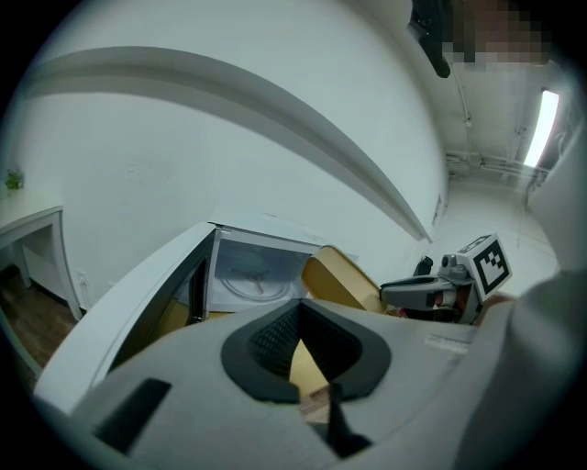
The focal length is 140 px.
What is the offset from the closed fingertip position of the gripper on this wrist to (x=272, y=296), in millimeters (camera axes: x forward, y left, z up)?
(302, 83, -146)

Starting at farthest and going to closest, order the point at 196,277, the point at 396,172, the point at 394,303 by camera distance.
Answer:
the point at 396,172, the point at 196,277, the point at 394,303

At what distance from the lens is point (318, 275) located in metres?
0.230

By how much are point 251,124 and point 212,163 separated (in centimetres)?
25.6

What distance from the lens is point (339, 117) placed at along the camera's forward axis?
0.533 metres

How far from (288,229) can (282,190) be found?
0.968 ft

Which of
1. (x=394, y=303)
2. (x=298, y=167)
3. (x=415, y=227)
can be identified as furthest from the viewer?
(x=415, y=227)

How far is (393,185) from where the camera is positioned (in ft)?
2.883

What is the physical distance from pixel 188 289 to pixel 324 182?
0.789 metres

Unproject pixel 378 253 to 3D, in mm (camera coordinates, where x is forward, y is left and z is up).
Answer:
(1302, -842, -205)

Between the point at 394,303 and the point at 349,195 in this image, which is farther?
the point at 349,195

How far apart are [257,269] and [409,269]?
2.781m

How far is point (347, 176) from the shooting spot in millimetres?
840

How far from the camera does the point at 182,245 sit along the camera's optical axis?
0.137m

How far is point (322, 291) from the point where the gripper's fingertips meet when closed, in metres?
0.133

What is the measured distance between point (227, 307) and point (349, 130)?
0.893 meters

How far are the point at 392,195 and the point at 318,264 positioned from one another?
121.0 cm

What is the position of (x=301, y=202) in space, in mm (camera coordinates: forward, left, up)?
(750, -25, 174)

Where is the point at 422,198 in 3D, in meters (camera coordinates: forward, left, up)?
(1.268, -1.472, 0.414)

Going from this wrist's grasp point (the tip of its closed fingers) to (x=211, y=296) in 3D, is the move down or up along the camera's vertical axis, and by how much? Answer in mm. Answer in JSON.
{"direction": "down", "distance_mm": 101}

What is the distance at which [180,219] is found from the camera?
50.1cm

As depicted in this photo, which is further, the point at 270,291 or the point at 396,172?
the point at 396,172

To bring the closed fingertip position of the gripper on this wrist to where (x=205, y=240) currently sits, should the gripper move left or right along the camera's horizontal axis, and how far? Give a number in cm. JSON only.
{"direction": "left", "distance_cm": 14.7}

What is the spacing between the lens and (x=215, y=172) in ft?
1.717

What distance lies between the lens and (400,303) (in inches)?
6.19

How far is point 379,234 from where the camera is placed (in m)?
1.203
